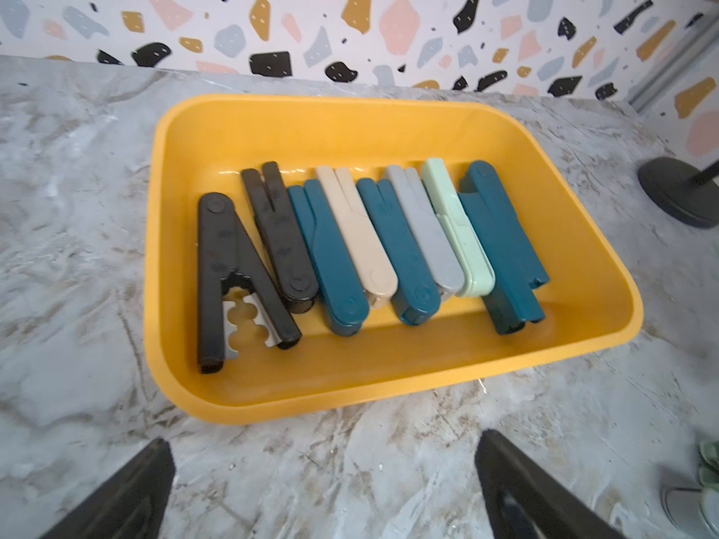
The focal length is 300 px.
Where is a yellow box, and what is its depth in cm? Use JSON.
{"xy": [220, 135], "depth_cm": 26.6}
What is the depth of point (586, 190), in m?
0.395
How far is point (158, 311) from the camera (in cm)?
16.3
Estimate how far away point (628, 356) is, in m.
0.288
